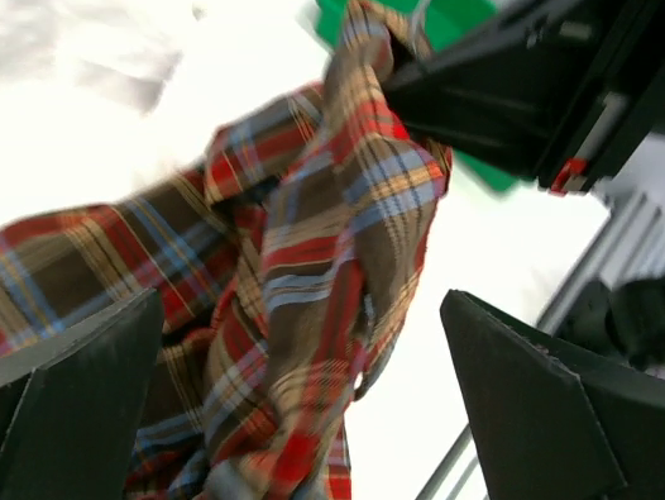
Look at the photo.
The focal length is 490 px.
> Check if point 527,242 is closer to camera than point 440,80.
no
> Which is the more faraway one, point 67,141 or point 525,260?
point 525,260
> What's the distance to point 66,96 from the camera position (cm)?
around 40.7 cm
> what depth is point 368,104 at
Give it in cm.
around 20.4 cm
> Is point 19,214 less than 20 cm from the camera?
no
